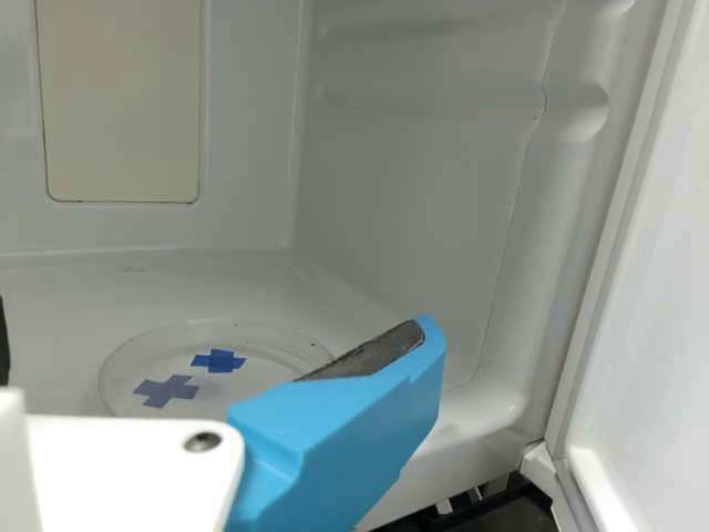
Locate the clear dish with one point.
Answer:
(266, 382)

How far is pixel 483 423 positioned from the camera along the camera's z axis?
226 mm

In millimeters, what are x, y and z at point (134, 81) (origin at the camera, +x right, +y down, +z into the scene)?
(-160, -132, 348)

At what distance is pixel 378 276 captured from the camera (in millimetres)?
325

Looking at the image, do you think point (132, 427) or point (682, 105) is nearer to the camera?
point (132, 427)

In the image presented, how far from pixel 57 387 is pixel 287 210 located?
0.242 metres

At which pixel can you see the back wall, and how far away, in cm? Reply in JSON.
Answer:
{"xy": [249, 144], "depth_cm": 39.6}

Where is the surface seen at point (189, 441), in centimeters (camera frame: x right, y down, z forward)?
(-2.4, 2.5, 6.8)

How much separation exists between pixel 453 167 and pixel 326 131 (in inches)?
5.78

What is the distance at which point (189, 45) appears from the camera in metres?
0.357

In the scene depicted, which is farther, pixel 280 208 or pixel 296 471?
pixel 280 208

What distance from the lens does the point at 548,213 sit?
21.3cm

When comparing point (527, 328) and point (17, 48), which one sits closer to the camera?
point (527, 328)

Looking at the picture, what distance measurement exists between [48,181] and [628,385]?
0.373 meters

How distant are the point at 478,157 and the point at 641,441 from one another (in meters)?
0.144

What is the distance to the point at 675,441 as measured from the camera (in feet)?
0.506

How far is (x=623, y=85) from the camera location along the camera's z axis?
192 millimetres

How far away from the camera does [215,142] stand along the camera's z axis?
0.385 m

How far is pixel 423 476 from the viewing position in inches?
8.20
